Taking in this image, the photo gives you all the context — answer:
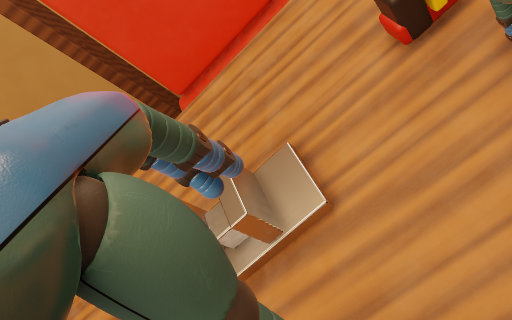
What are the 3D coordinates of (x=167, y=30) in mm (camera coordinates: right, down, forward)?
(-275, -402, 1205)

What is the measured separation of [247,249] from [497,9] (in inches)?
14.98

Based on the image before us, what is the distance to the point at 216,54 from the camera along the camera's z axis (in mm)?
1317

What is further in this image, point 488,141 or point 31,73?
point 31,73

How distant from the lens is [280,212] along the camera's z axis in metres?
0.497

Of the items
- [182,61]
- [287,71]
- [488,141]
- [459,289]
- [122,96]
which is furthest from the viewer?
[182,61]

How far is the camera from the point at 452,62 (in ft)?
1.498

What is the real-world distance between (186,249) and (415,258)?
1.188 feet

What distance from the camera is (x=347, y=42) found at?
22.73 inches

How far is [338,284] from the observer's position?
0.433 m

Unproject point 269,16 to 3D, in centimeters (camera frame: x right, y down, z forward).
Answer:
(4.4, -46.4, 125.5)

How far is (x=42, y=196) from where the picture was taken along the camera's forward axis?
68 mm

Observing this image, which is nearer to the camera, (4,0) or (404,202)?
(404,202)

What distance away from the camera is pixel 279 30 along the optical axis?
69.5 cm

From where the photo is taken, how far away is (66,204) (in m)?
0.072

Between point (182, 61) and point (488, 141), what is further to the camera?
point (182, 61)

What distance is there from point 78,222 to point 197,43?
126.5cm

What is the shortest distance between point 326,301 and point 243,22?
3.438 feet

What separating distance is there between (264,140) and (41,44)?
6.435 feet

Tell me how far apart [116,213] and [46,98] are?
2523mm

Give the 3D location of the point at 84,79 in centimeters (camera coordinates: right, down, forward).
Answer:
(-100.7, -47.2, 227.7)

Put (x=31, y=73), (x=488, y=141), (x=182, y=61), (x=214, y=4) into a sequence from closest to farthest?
(x=488, y=141)
(x=214, y=4)
(x=182, y=61)
(x=31, y=73)

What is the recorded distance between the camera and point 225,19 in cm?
124.8
